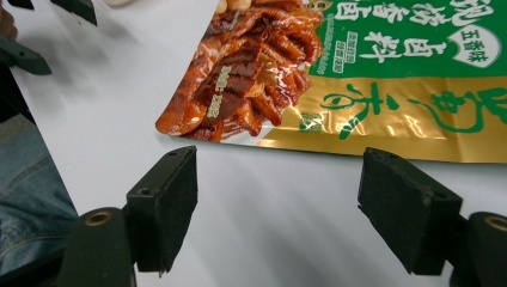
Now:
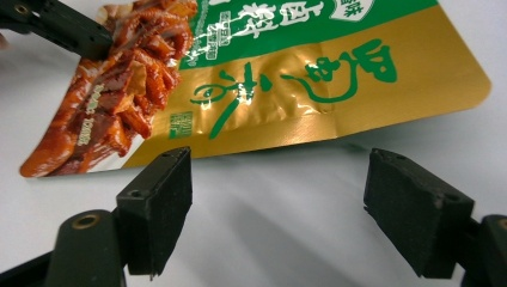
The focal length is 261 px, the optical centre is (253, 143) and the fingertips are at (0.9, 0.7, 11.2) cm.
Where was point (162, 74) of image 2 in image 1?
[292, 74]
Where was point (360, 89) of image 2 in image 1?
[486, 127]
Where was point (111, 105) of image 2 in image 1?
[241, 89]
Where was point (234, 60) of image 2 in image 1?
[361, 78]
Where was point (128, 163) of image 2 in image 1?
[261, 143]
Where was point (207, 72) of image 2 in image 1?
[335, 82]
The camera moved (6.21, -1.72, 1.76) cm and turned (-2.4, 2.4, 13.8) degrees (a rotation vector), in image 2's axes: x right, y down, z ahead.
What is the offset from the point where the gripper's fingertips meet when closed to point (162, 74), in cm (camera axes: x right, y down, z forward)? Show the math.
Match in image 1: (292, 74)
Lens distortion: small
With the camera's turn undone = (292, 74) rotated by (2.4, -2.4, -13.8) degrees = (262, 56)
Parallax in x = 262 - 162 = 100 px
Pixels from centre = 262 - 253 = 9 px
Depth = (focal length * move right - pixels from centre * move ahead) / parallax = (261 * 6.21 - 9 * 1.76) / 100 = (1620.81 - 15.84) / 100 = 1604.97 / 100 = 16.0 cm
Right of the camera = (x - centre x) * depth / focal length = (162 - 253) * 16.0 / 261 = -5.6 cm
Down from the camera = (y - centre y) * depth / focal length = (74 - 143) * 16.0 / 261 = -4.2 cm
Offset = (right, down, depth) - fingertips = (-5.6, -4.2, 16.0) - (0.9, 0.7, 11.2) = (-6.5, -4.9, 4.8) cm
Between the fingers? no
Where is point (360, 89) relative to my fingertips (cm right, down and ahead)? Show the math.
Match in image 1: (486, 127)
Lens distortion: small
With the camera's turn undone = (486, 127) rotated by (2.4, -2.4, -13.8) degrees = (457, 64)
Parallax in x = 457 - 360 = 97 px
Pixels from centre = 457 - 253 = 204 px
Depth = (focal length * move right - pixels from centre * move ahead) / parallax = (261 * 6.21 - 204 * 1.76) / 97 = (1620.81 - 359.04) / 97 = 1261.77 / 97 = 13.0 cm
Right of the camera = (x - centre x) * depth / focal length = (360 - 253) * 13.0 / 261 = 5.3 cm
Down from the camera = (y - centre y) * depth / focal length = (89 - 143) * 13.0 / 261 = -2.7 cm
Offset = (right, down, depth) - fingertips = (5.3, -2.7, 13.0) - (0.9, 0.7, 11.2) = (4.4, -3.4, 1.8) cm
Between the fingers? no
